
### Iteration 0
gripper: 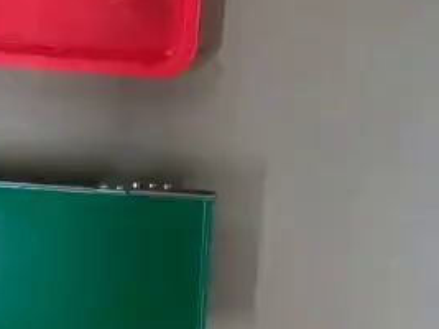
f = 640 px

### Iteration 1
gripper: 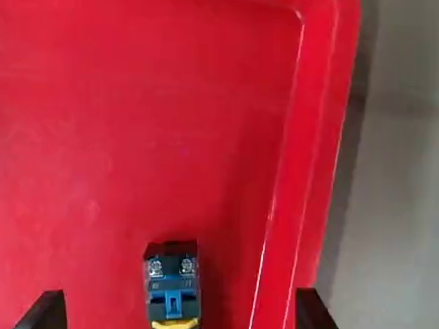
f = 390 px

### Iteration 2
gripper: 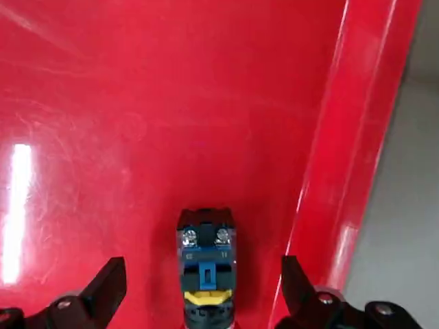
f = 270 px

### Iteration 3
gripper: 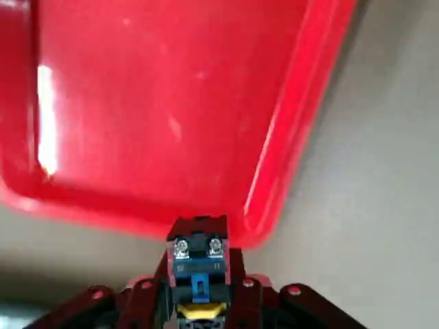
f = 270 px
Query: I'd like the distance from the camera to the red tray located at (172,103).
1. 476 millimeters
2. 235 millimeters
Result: 2. 235 millimeters
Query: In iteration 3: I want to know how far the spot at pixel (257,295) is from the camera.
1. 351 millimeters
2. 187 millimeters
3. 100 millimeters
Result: 3. 100 millimeters
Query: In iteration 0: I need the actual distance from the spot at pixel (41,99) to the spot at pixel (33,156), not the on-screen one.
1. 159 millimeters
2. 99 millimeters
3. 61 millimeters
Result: 3. 61 millimeters
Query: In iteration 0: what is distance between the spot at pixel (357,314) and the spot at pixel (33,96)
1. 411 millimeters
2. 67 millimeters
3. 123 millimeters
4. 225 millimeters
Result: 1. 411 millimeters
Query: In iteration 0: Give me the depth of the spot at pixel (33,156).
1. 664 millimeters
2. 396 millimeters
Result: 1. 664 millimeters
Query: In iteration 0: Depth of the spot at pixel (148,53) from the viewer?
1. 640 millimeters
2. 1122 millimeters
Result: 1. 640 millimeters
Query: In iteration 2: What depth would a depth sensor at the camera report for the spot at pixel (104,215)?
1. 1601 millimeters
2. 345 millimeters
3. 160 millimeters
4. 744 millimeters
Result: 3. 160 millimeters
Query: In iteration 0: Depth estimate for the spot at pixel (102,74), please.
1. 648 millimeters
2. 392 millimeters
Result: 1. 648 millimeters
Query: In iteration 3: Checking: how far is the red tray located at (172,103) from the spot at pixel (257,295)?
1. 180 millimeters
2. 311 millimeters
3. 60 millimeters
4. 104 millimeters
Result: 1. 180 millimeters
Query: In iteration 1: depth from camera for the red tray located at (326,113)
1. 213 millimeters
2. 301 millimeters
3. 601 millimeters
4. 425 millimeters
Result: 1. 213 millimeters
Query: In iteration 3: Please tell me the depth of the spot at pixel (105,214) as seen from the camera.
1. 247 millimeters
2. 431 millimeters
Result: 1. 247 millimeters
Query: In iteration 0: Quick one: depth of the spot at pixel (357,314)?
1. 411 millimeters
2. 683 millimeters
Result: 2. 683 millimeters
